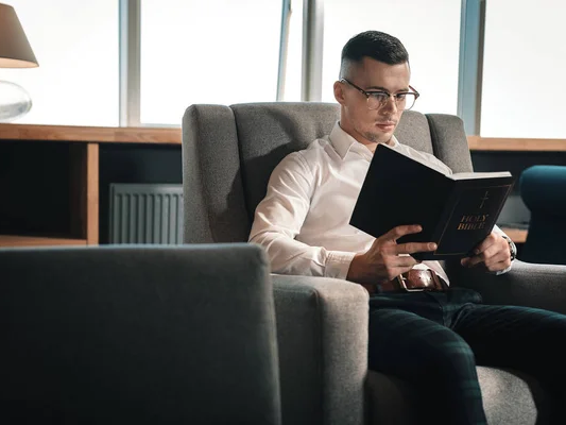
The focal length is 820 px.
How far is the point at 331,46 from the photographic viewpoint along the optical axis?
365 centimetres

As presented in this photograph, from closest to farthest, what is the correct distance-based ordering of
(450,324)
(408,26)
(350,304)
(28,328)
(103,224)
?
(28,328) → (350,304) → (450,324) → (103,224) → (408,26)

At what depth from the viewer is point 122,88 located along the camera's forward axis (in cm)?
333

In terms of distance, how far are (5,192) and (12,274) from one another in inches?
79.9

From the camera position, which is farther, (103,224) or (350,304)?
(103,224)

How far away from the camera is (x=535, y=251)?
285 centimetres

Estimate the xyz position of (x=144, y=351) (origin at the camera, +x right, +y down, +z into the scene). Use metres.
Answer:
(-0.17, 0.17, 1.01)

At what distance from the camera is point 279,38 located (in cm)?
356

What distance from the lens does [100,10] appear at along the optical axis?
3.26m

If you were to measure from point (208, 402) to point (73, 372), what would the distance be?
0.17m

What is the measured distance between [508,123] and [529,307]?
90.8 inches

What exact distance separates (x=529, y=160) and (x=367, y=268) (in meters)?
2.12

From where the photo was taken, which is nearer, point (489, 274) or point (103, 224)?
point (489, 274)

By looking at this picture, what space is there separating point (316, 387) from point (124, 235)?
5.59 feet

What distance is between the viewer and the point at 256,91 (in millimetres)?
3562

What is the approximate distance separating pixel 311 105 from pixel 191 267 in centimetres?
121

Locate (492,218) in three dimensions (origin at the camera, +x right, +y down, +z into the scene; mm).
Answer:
(436, 12, 1708)

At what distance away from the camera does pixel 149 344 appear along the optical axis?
3.31ft

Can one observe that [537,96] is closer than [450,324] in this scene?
No

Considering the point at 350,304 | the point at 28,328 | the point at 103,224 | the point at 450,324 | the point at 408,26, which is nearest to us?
the point at 28,328

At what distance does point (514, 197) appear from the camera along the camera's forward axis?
357cm

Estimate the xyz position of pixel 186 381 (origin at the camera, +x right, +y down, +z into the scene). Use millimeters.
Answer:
(-120, 211, 1017)

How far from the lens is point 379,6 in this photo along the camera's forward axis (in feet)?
12.2
